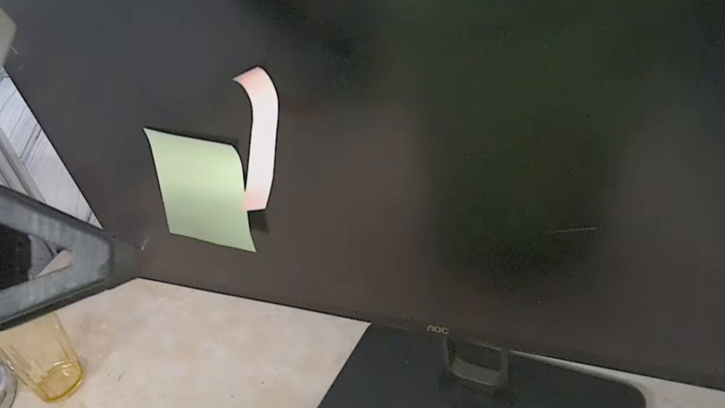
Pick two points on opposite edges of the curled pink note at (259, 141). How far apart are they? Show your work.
Real size ≈ 8.2 cm
Opposite edges: (254, 69), (265, 207)
Apparent size = √((265 - 254)² + (207 - 69)²) = 138 px
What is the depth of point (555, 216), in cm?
25.9
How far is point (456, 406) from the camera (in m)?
0.49
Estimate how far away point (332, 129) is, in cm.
29.4
